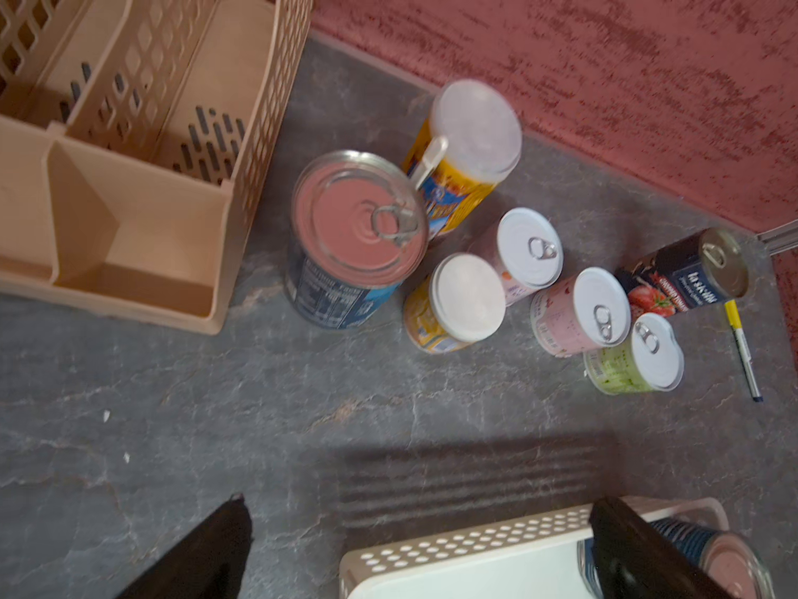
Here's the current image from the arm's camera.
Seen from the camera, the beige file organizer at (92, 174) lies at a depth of 201 mm.
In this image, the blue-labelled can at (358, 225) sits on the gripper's left.
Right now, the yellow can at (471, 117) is 216 mm from the gripper tips.
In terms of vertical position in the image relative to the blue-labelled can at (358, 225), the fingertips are further down.
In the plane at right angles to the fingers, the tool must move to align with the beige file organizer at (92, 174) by 186 mm to the left and 63 mm up.
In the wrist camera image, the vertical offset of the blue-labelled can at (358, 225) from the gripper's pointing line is 35 mm up.
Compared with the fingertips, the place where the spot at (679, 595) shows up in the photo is lower.
